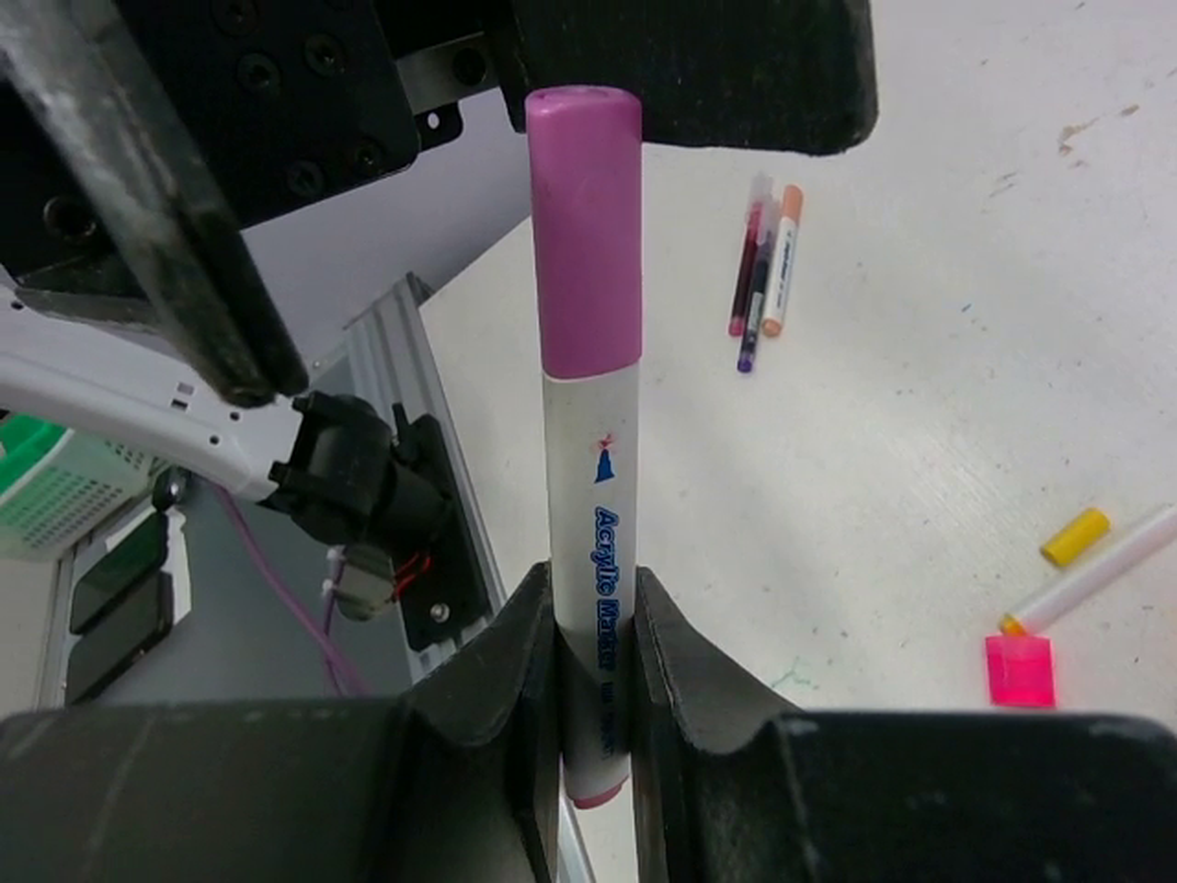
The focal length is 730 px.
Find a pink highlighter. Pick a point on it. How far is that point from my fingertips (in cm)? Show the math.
Where the fingertips would meet: pixel (596, 540), depth ~ 14.9 cm
Pink highlighter: pixel (582, 127), depth ~ 7.5 cm
Forward = object depth - fingertip depth = 7.5 - 14.9 = -7.4 cm
Right of the fingertips ~ -0.1 cm
Down from the fingertips ~ -5.2 cm
Distance = sqrt(forward**2 + right**2 + down**2) = sqrt((-7.4)**2 + (-0.1)**2 + (-5.2)**2) = 9.0 cm
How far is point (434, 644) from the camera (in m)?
0.515
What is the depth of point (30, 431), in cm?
78.0
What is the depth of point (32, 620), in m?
0.841
